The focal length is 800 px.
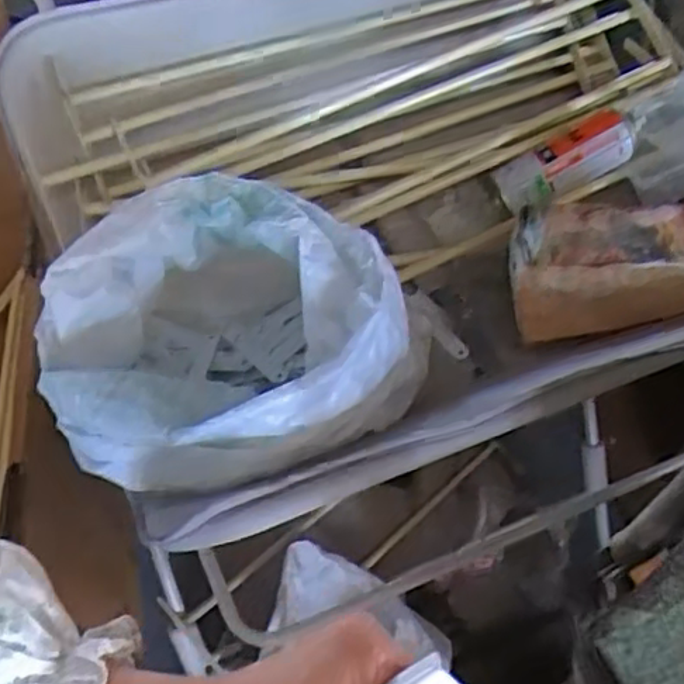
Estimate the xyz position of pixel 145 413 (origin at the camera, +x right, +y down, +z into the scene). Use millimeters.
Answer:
(-151, 55, 618)

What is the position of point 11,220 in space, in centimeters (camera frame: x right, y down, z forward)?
(-52.1, -19.2, 127.1)

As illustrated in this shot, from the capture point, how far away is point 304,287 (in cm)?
63.1

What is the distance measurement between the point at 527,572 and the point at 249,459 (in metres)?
0.862

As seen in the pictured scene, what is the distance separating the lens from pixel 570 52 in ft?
3.380

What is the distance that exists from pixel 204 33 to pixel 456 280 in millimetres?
436

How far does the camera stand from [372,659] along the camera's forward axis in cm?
30.9

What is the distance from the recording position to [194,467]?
636 mm

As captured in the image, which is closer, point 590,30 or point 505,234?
point 505,234

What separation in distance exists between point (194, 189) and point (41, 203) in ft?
1.041

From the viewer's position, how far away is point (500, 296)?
0.946 m

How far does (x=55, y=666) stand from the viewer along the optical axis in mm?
300

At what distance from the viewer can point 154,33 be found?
97.2 centimetres

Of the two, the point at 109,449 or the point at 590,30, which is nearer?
the point at 109,449

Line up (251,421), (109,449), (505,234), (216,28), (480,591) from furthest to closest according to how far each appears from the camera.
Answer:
(480,591)
(216,28)
(505,234)
(109,449)
(251,421)

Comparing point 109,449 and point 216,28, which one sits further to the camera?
point 216,28

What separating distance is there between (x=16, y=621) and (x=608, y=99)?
36.03 inches

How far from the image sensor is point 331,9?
38.74 inches

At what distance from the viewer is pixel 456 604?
1.340 m

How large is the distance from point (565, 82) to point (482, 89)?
136mm

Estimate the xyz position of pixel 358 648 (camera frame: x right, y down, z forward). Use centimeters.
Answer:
(0.6, 11.8, 30.8)

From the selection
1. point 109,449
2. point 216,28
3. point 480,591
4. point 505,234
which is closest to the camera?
point 109,449

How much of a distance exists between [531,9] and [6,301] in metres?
0.972
